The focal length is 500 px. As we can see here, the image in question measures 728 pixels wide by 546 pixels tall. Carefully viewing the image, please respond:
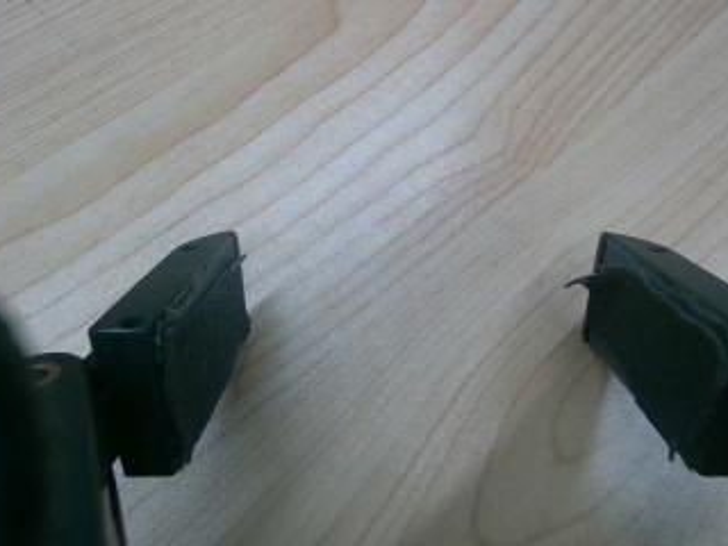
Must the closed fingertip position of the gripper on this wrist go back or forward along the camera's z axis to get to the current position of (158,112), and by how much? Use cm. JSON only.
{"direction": "forward", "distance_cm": 2.1}

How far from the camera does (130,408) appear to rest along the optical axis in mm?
62

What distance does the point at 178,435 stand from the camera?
64mm

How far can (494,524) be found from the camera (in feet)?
0.28

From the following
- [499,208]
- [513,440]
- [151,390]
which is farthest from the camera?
[499,208]

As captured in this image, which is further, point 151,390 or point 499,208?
point 499,208

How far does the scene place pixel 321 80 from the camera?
13.6cm

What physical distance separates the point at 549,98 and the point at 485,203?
0.04m

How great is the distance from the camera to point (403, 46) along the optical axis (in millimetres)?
141

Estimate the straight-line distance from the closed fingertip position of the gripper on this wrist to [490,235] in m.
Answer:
0.02

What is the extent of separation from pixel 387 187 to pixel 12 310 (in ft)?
0.28

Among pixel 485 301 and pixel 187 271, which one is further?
pixel 485 301

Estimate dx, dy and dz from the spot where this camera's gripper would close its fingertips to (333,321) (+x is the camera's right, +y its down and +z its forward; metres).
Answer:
(-0.020, 0.008, -0.007)

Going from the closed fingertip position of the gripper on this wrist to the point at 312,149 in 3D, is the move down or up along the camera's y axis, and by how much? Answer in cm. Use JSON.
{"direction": "up", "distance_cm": 3.3}

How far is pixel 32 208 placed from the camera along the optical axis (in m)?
0.12

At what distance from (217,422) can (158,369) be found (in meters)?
0.04

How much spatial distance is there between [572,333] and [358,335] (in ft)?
0.15

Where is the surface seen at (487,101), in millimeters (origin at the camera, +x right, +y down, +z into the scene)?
(33, -46, 131)

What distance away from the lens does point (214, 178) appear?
0.12 m

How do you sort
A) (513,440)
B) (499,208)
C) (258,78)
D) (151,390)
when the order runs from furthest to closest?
(258,78) > (499,208) > (513,440) > (151,390)

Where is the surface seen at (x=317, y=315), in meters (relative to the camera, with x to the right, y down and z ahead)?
(-0.010, 0.009, 0.105)

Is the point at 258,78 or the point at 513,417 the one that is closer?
the point at 513,417

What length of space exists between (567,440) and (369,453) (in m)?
0.04

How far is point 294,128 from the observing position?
128mm

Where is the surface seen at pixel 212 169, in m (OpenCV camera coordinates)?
(-0.037, -0.026, 0.123)

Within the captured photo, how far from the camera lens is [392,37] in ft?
0.47

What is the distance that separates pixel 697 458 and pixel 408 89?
10.7 cm
